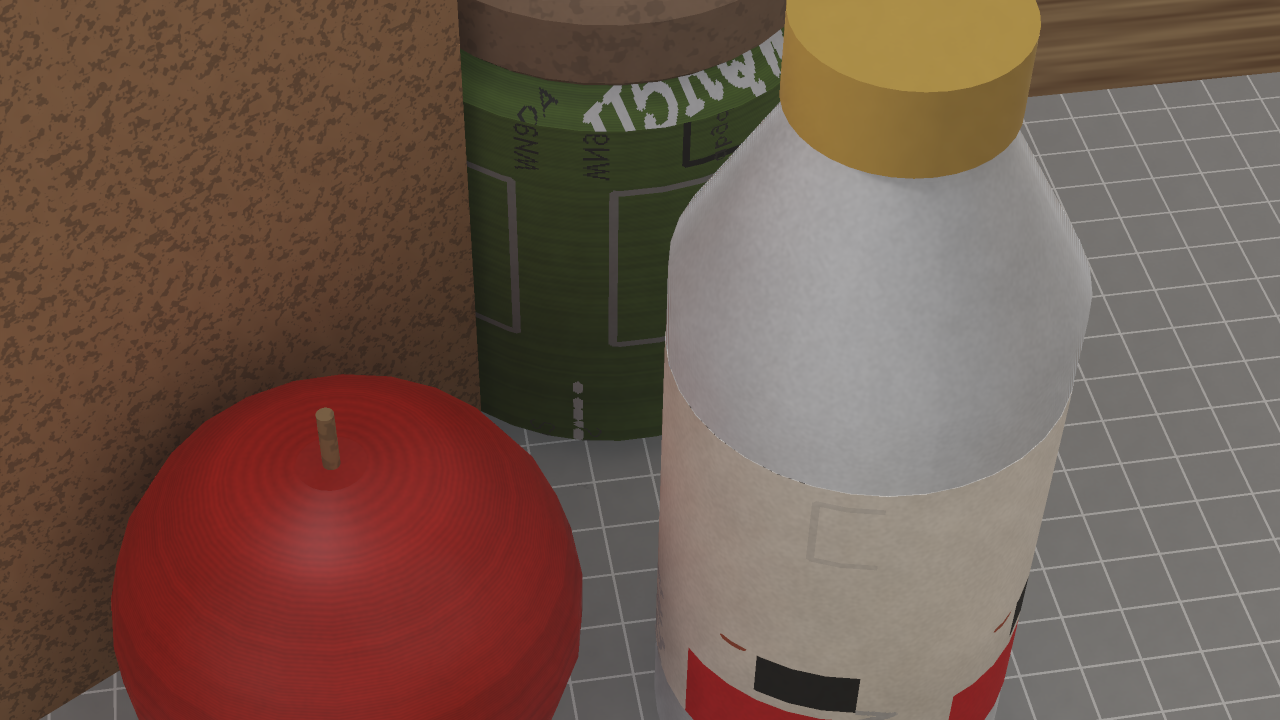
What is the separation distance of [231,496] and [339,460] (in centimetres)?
1.6

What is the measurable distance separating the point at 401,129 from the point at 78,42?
6.2 cm

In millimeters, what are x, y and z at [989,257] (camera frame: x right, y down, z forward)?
(42, -12, 260)

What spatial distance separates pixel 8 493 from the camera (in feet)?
1.018

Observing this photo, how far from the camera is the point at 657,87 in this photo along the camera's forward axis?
0.329 metres

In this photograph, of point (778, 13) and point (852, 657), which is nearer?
point (852, 657)

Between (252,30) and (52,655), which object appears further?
(52,655)

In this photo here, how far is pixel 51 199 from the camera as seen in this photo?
28.4 cm

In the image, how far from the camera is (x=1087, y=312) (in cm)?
27.7

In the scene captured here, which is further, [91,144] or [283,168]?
[283,168]

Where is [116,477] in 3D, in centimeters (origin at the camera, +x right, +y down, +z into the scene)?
(-7.9, 1.8, 32.4)

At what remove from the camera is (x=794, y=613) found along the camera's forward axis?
294mm

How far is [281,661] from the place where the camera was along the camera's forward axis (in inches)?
11.34

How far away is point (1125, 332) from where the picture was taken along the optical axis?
40.9 cm

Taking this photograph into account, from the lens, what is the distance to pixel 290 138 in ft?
1.009

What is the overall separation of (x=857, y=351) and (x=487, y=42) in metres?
0.094

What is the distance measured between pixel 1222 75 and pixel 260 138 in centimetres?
24.3

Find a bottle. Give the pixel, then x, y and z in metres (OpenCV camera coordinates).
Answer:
[865, 377], at (0.028, 0.002, 0.262)
